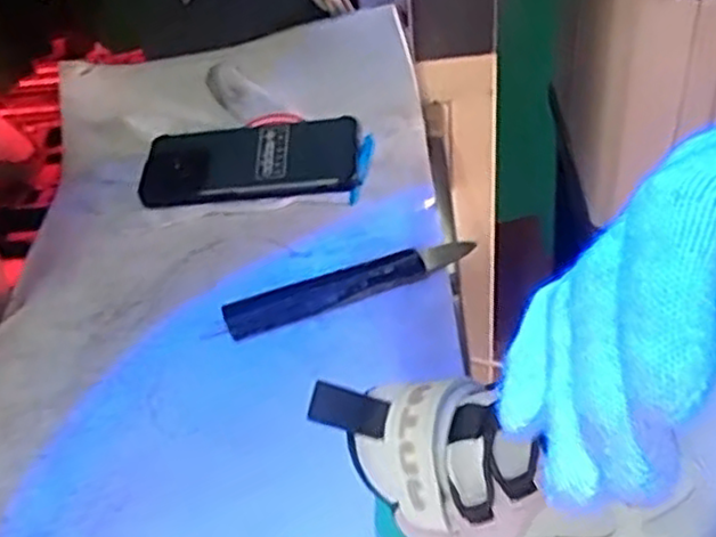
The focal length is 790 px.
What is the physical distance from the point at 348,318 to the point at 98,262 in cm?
19.5

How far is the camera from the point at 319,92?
2.092ft

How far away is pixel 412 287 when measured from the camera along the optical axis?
507 mm

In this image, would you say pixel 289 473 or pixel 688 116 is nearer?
pixel 289 473

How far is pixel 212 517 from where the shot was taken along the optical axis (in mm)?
401

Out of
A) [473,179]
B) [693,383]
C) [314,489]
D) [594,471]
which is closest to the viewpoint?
[693,383]

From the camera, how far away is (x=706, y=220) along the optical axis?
0.182 m

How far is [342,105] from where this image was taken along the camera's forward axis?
0.634 m

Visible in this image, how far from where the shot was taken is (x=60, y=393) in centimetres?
46.5

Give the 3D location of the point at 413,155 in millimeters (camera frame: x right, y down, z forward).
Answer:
(43, -88, 621)

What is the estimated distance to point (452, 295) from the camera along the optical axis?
497mm

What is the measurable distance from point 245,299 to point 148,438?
0.107 m

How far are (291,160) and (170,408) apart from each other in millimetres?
228

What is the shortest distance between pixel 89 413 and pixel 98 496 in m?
0.059

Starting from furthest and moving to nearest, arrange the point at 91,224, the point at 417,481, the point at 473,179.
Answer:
the point at 473,179 → the point at 91,224 → the point at 417,481

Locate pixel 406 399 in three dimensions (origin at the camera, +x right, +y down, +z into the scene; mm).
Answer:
(18, 49, 293)

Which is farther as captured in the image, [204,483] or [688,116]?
[688,116]

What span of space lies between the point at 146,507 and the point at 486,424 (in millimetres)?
218

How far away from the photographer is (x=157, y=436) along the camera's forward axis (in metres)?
0.441

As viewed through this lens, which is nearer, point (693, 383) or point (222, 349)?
point (693, 383)

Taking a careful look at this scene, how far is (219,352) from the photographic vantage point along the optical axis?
1.597 feet

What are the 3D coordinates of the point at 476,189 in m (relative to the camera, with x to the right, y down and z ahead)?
(0.116, -0.077, 0.781)

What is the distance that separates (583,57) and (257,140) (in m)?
0.451
